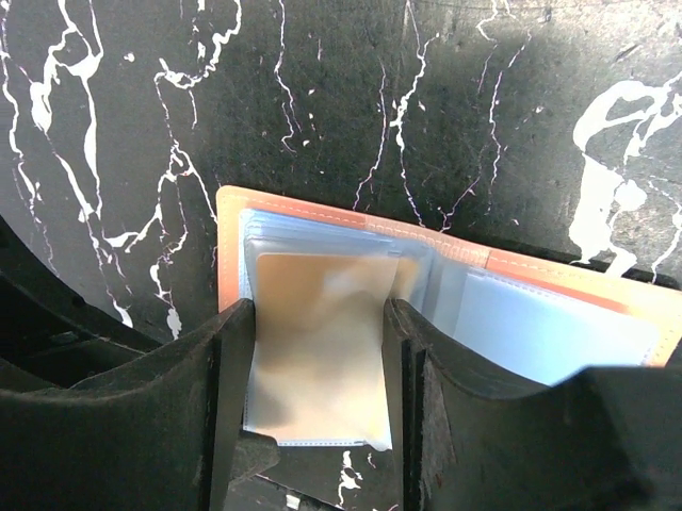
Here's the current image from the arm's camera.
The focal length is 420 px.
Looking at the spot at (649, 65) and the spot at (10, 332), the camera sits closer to the spot at (649, 65).
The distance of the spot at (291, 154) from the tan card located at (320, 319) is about 6.0 cm.
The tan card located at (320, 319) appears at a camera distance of 15.1 cm.
